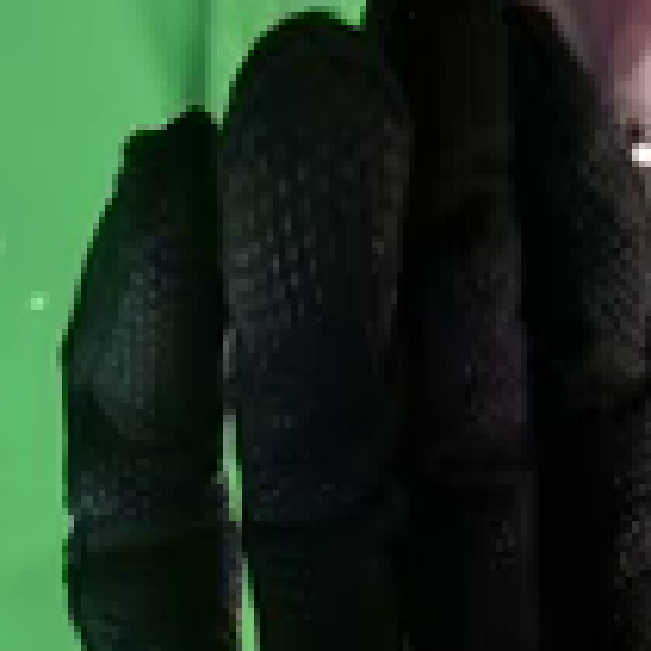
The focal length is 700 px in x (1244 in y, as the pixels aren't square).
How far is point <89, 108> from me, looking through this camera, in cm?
roughly 113.6 cm
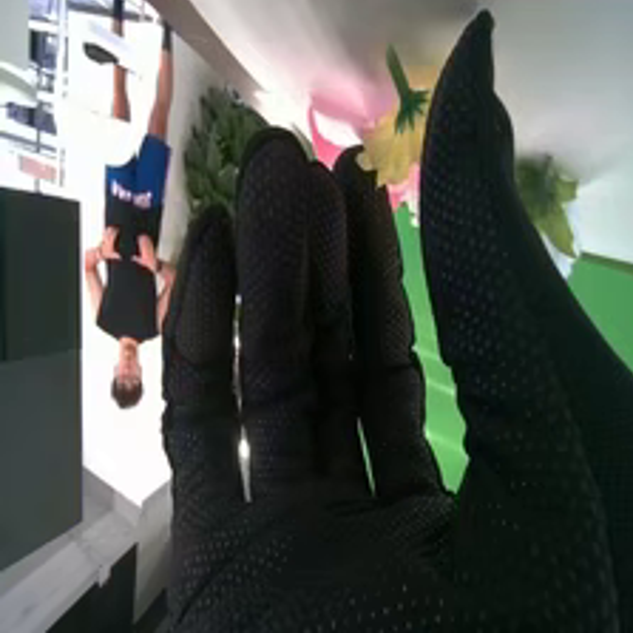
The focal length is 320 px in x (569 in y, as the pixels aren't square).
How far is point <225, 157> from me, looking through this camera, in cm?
roughly 281.1 cm
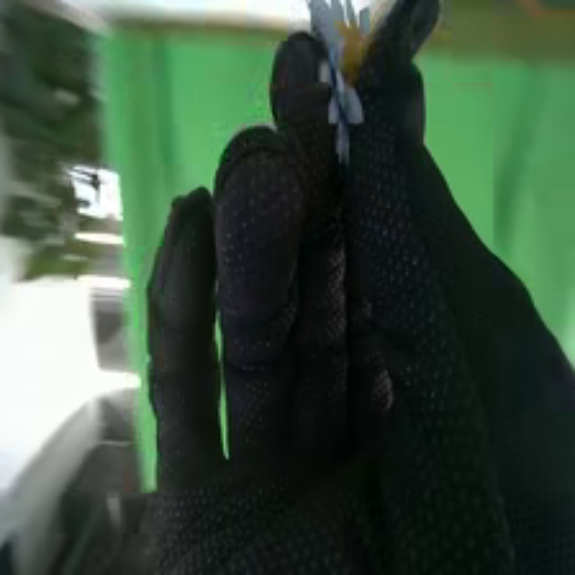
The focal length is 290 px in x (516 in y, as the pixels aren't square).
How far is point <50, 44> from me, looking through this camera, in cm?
roughly 219.4 cm
